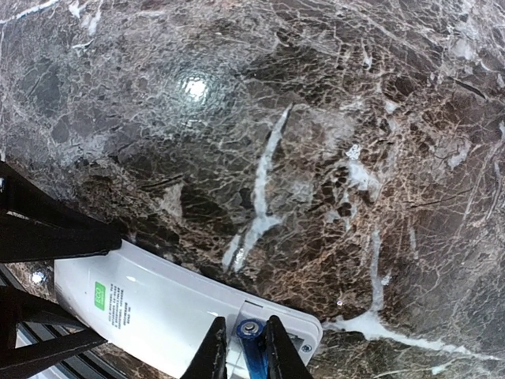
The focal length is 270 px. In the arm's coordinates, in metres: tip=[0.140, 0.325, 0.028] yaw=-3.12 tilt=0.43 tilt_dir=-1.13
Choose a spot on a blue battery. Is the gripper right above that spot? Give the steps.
Blue battery: pixel (249, 329)
Where the gripper would land: (250, 315)
Error right in the image ≈ 0.002 m
Error up in the image ≈ 0.002 m
Image right, in the arm's axes = (cos(yaw), sin(yaw)) = (cos(-3.12), sin(-3.12)) = (-1.000, -0.022)
Image up, in the arm's axes = (-sin(yaw), cos(yaw)) = (0.022, -1.000)
Move = error right · image right + error up · image up = 0.002 · (-1.000, -0.022) + 0.002 · (0.022, -1.000) = (-0.002, -0.002) m
Goal = tip + move = (0.140, 0.325) + (-0.002, -0.002) = (0.138, 0.323) m
Length of the move = √((-0.002)² + (-0.002)²) = 0.003 m
Lined up (within 0.02 m)? 0.003 < 0.02, so yes
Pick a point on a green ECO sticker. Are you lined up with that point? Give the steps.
Green ECO sticker: pixel (99, 287)
Where the gripper would land: (250, 315)
Error right in the image ≈ -0.071 m
Error up in the image ≈ 0.006 m
Image right, in the arm's axes = (cos(yaw), sin(yaw)) = (cos(-3.12), sin(-3.12)) = (-1.000, -0.022)
Image up, in the arm's axes = (-sin(yaw), cos(yaw)) = (0.022, -1.000)
Move = error right · image right + error up · image up = -0.071 · (-1.000, -0.022) + 0.006 · (0.022, -1.000) = (0.071, -0.004) m
Goal = tip + move = (0.140, 0.325) + (0.071, -0.004) = (0.211, 0.321) m
Length of the move = √(0.071² + (-0.004)²) = 0.071 m
Lined up (within 0.02 m)? 0.071 ≥ 0.02, so no
